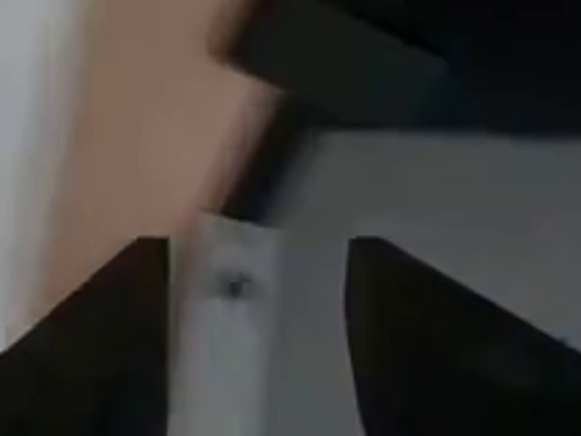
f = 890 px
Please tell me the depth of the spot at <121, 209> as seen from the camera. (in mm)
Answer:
248 mm
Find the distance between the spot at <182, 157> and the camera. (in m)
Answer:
0.245 m
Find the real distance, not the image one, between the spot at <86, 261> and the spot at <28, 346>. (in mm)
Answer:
184 mm
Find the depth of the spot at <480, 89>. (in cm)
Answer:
26.8 cm
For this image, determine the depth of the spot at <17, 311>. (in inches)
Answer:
10.0 in
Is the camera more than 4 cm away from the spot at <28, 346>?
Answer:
yes
